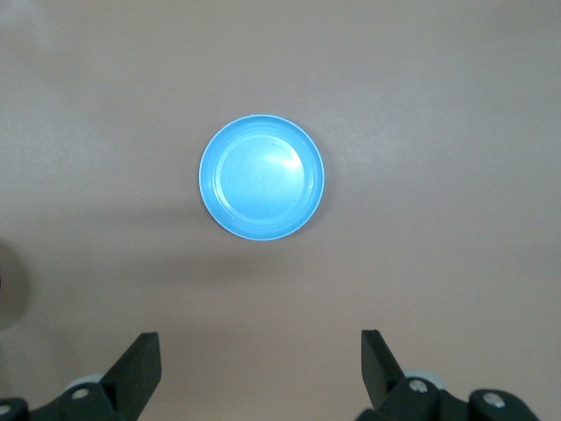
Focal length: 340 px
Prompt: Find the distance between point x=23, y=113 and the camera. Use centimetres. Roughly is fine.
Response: 56 cm

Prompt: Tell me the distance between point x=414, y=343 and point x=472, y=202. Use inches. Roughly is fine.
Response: 10 in

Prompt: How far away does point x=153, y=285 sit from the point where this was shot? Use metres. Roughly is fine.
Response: 0.58 m

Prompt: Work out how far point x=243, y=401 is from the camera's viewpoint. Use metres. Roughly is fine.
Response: 0.60 m

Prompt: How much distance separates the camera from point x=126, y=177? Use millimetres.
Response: 565 mm

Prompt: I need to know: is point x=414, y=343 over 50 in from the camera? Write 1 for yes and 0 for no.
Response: 0

